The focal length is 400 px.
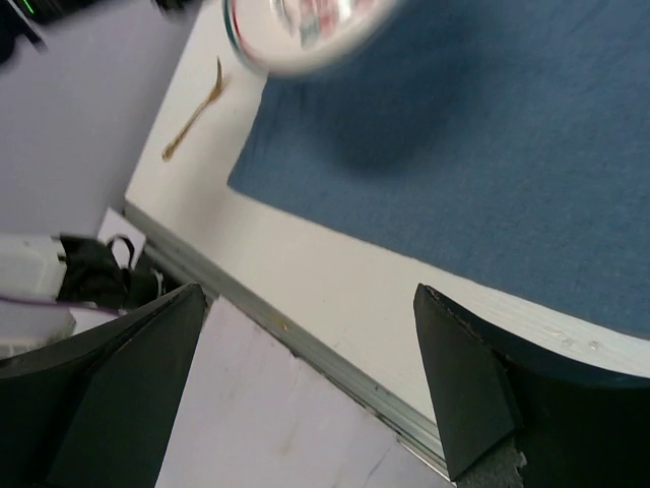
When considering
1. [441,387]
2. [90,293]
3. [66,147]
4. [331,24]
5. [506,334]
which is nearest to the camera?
[506,334]

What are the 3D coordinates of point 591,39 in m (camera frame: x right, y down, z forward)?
(0.200, -0.158, 0.296)

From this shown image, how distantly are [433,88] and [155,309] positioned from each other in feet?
1.134

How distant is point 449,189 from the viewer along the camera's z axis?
0.342m

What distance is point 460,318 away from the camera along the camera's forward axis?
0.108 metres

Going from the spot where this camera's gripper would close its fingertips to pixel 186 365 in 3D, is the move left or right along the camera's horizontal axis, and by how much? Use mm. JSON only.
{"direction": "left", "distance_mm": 40}

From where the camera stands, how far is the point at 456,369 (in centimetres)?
10.5

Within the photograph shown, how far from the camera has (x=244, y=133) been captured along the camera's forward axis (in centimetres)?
55.8

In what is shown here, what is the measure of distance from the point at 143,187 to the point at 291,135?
1.226ft

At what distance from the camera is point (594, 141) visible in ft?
0.918

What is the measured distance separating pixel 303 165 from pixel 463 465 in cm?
40.0

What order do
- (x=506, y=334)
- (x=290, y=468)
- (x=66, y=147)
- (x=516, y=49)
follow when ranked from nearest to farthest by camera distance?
(x=506, y=334), (x=516, y=49), (x=290, y=468), (x=66, y=147)

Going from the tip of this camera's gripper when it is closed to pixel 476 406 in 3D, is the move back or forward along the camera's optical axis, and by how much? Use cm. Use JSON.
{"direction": "back", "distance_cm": 5.8}

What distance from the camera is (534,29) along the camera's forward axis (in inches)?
12.78

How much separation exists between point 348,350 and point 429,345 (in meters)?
0.249

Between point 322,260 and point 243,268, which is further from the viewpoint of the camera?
point 243,268

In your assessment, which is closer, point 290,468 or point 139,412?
point 139,412

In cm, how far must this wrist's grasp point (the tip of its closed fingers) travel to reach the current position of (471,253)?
20.9

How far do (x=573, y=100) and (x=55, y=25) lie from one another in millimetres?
449

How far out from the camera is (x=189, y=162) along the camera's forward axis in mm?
638

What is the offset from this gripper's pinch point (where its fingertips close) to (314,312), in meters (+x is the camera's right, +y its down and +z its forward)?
(-0.005, 0.047, 0.259)

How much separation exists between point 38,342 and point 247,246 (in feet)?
1.883

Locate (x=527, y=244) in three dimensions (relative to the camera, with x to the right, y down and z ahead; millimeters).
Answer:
(150, -4, 293)

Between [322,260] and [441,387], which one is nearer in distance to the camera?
[441,387]

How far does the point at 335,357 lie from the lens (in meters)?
0.381

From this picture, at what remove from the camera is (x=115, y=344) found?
8.9cm

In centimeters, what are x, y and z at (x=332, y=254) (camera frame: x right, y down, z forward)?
(0.7, 0.5, 40.9)
